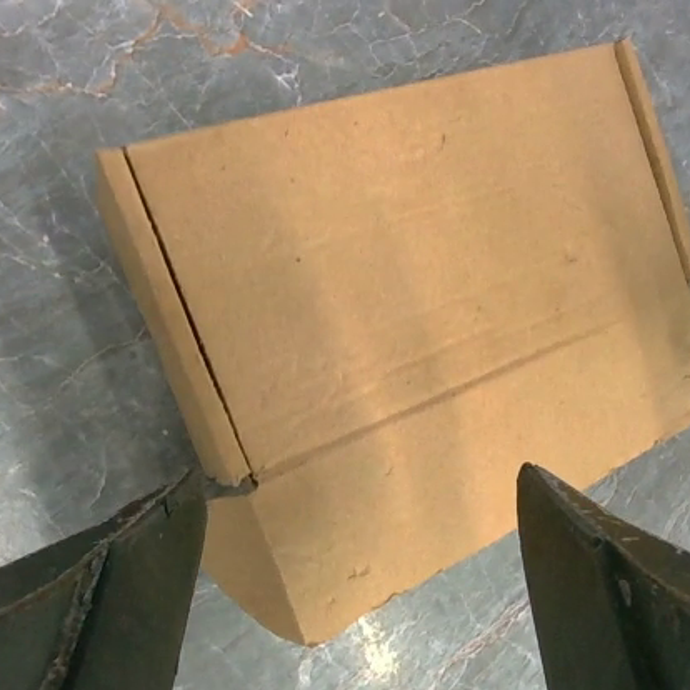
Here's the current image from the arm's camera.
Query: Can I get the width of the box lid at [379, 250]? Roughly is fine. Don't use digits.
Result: nine centimetres
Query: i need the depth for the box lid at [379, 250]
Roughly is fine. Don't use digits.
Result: nineteen centimetres
